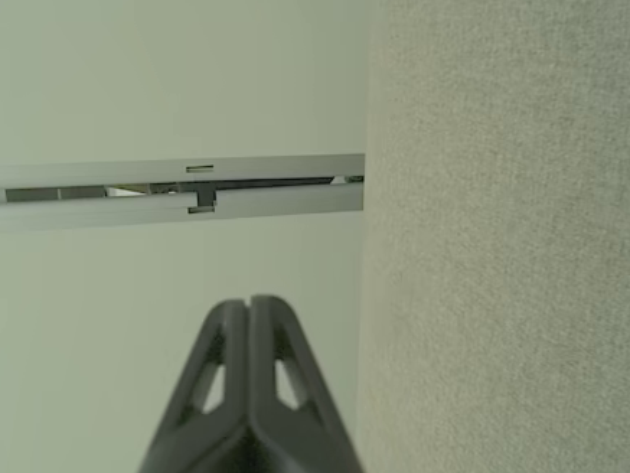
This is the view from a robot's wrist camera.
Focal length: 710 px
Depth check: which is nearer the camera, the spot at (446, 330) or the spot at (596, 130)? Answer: spot at (596, 130)
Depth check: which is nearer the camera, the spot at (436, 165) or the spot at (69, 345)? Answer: spot at (436, 165)
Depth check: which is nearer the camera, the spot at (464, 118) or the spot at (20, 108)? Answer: spot at (464, 118)
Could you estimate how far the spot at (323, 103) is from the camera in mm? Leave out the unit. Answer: 915
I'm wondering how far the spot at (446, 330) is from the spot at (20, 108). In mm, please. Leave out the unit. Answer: 671
